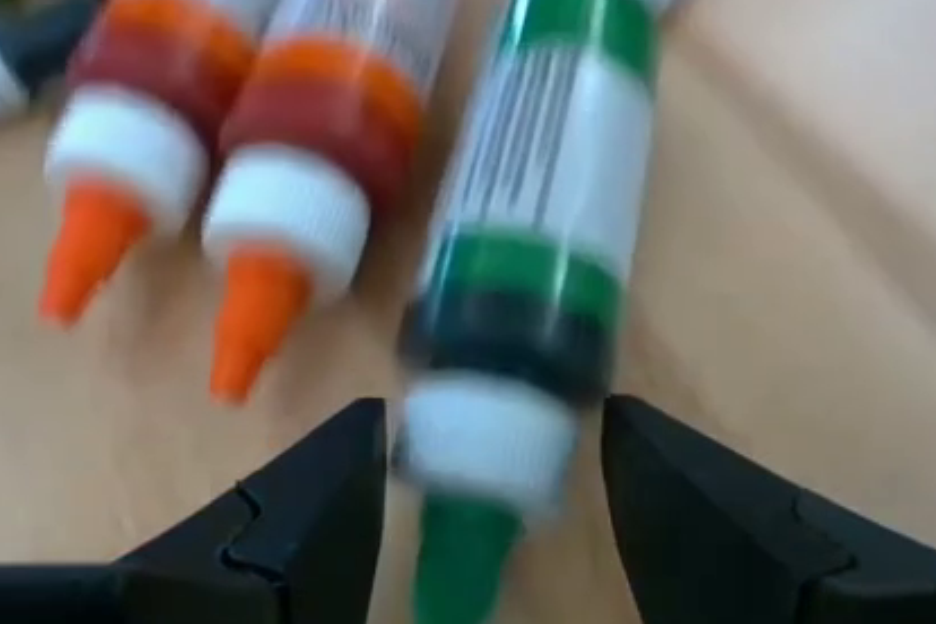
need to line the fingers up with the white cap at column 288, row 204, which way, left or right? Left
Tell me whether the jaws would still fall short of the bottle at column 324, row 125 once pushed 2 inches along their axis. No
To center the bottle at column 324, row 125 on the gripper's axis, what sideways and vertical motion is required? Left by 28 millimetres, up by 42 millimetres
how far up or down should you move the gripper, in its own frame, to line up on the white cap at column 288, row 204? Up by 30 millimetres
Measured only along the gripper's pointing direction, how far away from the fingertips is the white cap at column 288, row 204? Approximately 22 millimetres
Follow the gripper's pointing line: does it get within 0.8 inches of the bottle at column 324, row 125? No
